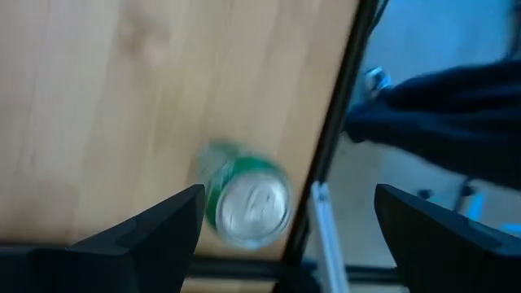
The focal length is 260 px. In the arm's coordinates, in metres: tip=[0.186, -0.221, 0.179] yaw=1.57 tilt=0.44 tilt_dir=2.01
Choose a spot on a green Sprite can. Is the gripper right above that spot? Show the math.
Green Sprite can: at (245, 180)
Where the gripper would land: (203, 140)
Gap right in the image: about 0.006 m
Gap up in the image: about -0.013 m
Image right, in the arm's axes = (cos(yaw), sin(yaw)) = (cos(1.57), sin(1.57)) = (0.001, 1.000)
Image up, in the arm's axes = (-sin(yaw), cos(yaw)) = (-1.000, 0.001)
Move = gap right * image right + gap up * image up = 0.006 * (0.001, 1.000) + (-0.013) * (-1.000, 0.001) = (0.013, 0.006) m
Goal = tip + move = (0.186, -0.221) + (0.013, 0.006) = (0.199, -0.215) m
Length of the move = sqrt(0.013^2 + 0.006^2) = 0.014 m
Lined up (within 0.02 m)? 0.014 < 0.02, so yes
